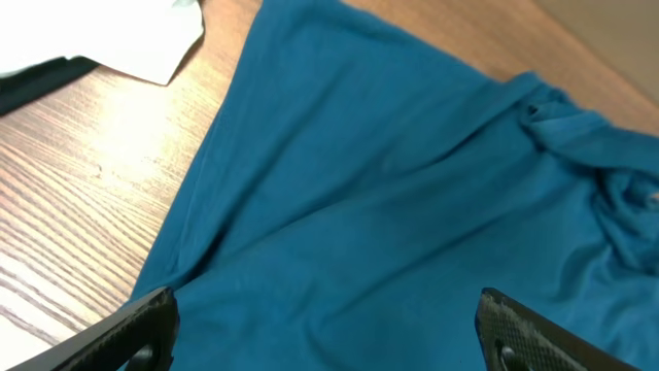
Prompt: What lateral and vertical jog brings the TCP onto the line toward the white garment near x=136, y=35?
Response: 175 mm to the left and 63 mm up

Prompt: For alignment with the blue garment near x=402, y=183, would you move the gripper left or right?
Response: right

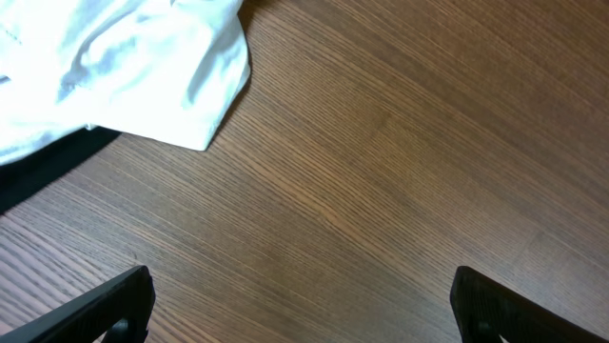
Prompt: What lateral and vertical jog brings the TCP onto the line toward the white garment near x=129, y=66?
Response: 109 mm to the left and 47 mm up

